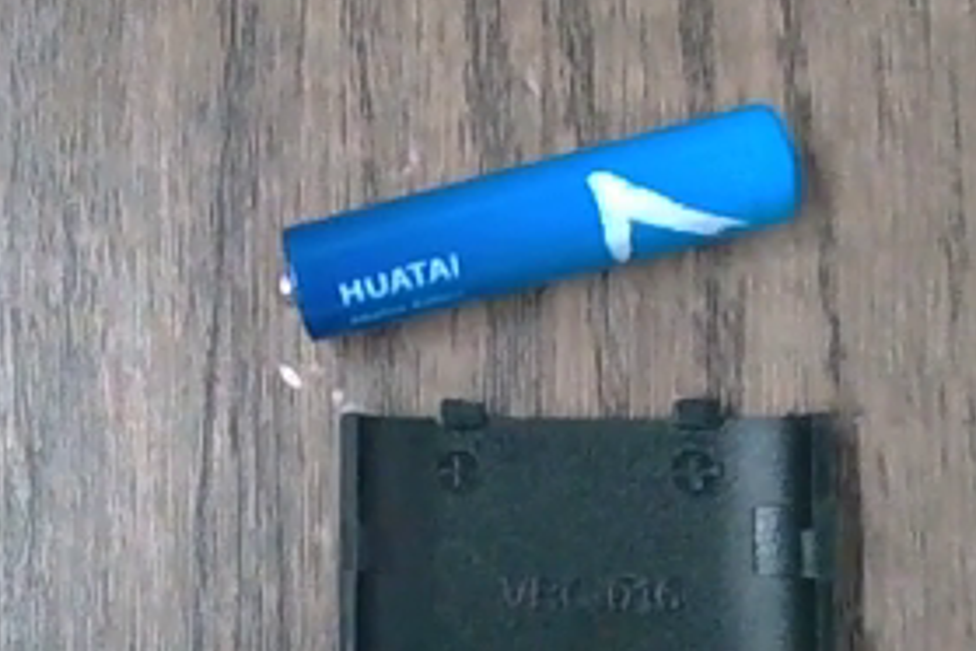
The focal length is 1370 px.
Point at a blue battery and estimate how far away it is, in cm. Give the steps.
Position in the image: (694, 183)
Endpoints: (288, 286), (796, 157)
Apparent size = √((796 − 288)² + (286 − 157)²) = 524 px
True size ≈ 4.3 cm
Distance = focal length × true size / apparent size = 1370 × 4.3 / 524 = 11.2 cm
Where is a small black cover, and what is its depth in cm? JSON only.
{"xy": [585, 603], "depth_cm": 11.4}
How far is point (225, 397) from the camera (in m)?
0.124
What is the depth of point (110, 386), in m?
0.126
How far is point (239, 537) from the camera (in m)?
0.123
